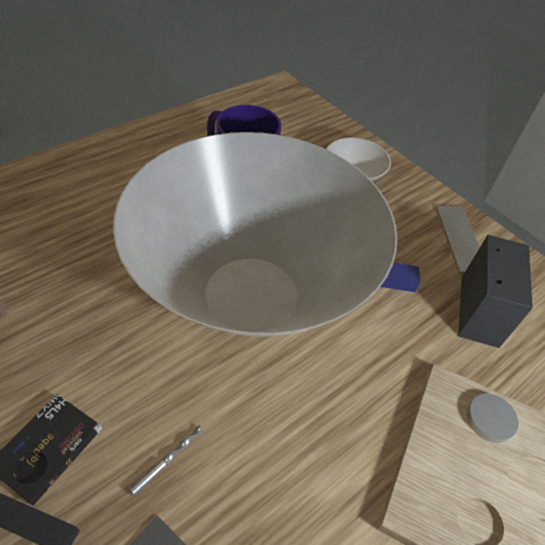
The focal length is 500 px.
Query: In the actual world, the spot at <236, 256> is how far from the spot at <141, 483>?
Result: 0.25 meters.
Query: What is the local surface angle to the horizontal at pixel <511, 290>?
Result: 0 deg.
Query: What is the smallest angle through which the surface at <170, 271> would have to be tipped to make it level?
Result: 56 deg.
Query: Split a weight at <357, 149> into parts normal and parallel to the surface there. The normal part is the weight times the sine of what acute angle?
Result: 37 deg.
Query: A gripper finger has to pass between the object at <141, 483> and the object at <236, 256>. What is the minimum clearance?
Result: 0.08 meters.
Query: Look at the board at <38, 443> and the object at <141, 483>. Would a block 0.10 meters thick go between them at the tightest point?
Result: No.
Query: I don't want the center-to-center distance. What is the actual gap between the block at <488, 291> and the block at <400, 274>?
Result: 0.05 meters.
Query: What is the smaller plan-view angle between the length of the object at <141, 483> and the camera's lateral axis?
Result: 47 deg.
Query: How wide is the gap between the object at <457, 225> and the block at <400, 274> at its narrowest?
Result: 0.05 meters.
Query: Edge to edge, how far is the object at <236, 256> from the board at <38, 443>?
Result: 0.11 meters.
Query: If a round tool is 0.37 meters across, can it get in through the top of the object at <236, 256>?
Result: No.
